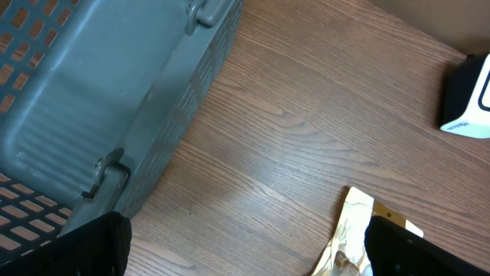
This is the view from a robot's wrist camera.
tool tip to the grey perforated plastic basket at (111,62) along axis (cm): 34
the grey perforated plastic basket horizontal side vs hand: left
